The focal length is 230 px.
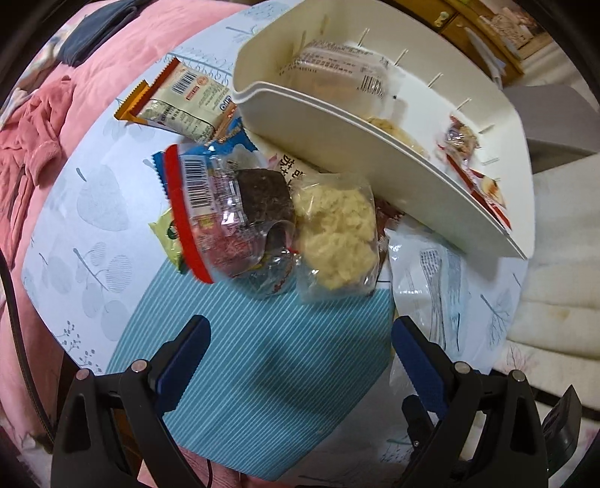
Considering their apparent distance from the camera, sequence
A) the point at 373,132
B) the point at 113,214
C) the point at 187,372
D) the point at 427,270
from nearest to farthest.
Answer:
1. the point at 187,372
2. the point at 373,132
3. the point at 113,214
4. the point at 427,270

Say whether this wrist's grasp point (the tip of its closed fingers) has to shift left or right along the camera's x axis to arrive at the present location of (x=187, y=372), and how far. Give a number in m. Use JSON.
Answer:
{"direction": "left", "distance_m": 0.044}

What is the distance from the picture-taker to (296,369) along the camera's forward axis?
17.8 cm

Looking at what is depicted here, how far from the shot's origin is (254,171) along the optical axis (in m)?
0.142

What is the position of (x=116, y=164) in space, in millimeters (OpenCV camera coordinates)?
(-173, -85, 157)

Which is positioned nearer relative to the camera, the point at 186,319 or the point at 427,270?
the point at 186,319

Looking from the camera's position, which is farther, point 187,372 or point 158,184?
point 158,184

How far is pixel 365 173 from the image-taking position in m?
0.151

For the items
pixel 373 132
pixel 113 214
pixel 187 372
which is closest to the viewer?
pixel 187 372

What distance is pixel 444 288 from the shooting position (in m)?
0.205

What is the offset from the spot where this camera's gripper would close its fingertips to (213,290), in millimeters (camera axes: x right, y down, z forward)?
(-65, -7, 40)

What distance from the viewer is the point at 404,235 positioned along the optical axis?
19.8 centimetres

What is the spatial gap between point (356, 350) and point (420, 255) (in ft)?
0.350

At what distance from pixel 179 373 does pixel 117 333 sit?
144 mm

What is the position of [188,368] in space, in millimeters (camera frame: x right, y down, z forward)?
(-45, 46, 79)

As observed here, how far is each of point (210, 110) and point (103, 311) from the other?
0.662 ft

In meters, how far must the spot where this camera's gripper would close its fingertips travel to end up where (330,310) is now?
0.061

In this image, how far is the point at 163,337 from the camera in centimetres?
16.0

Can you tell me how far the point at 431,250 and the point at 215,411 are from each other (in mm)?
254

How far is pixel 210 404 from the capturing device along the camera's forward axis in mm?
163

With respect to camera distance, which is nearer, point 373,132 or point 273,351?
point 373,132

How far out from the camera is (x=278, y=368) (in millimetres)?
175

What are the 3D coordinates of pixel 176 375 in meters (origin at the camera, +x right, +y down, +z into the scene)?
(-0.045, 0.045, 0.068)

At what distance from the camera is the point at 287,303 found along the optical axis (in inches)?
7.04

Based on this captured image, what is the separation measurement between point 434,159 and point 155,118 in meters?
0.269

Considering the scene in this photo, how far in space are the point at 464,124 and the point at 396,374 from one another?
12.89 inches

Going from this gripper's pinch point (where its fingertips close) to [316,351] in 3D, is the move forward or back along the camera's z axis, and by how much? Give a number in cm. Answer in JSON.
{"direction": "forward", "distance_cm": 5.1}
